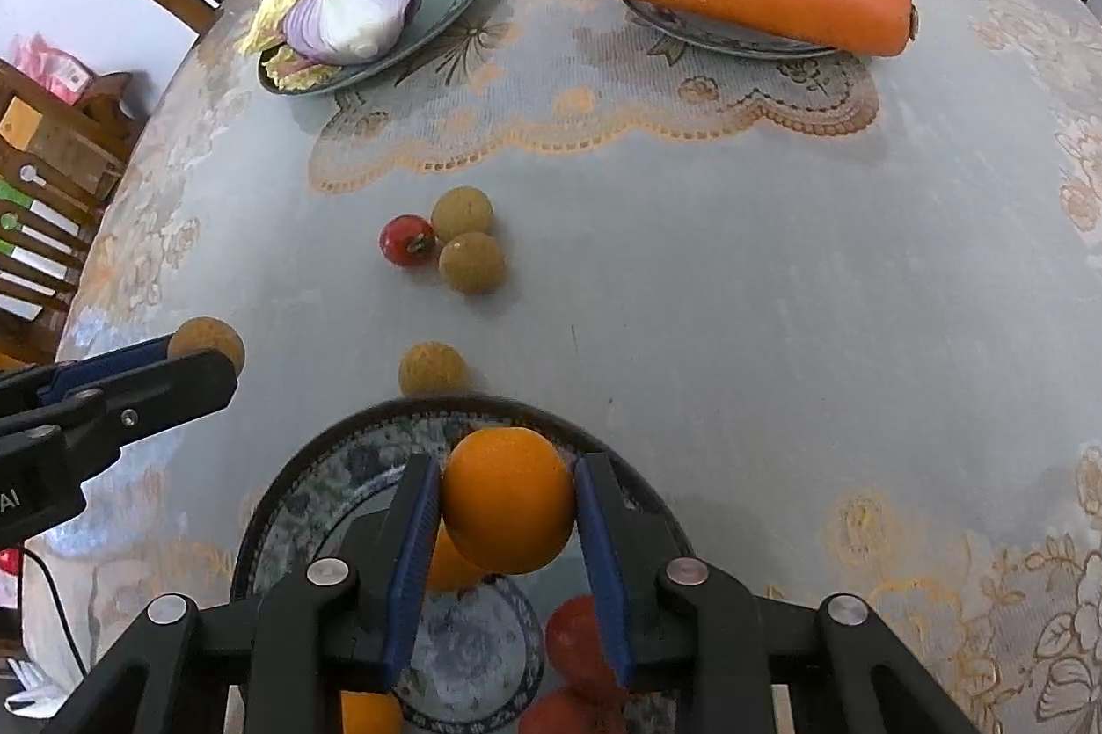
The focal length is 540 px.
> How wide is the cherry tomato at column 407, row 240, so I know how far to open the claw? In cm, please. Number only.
2.4
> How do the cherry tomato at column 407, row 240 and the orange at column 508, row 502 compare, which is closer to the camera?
orange
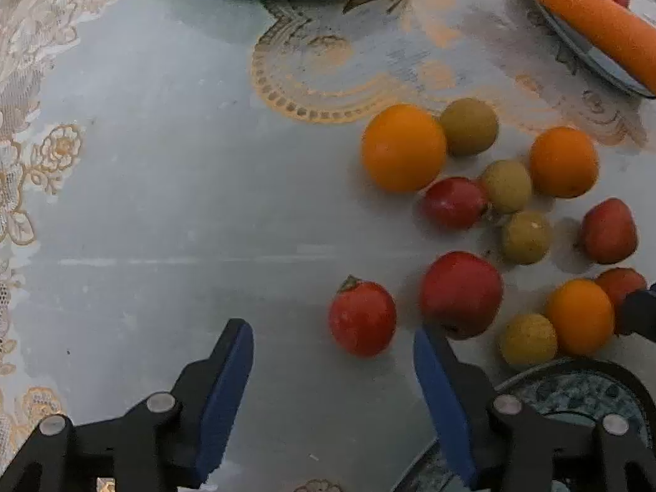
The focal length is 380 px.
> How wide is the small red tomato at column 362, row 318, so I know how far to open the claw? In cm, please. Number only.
2.4
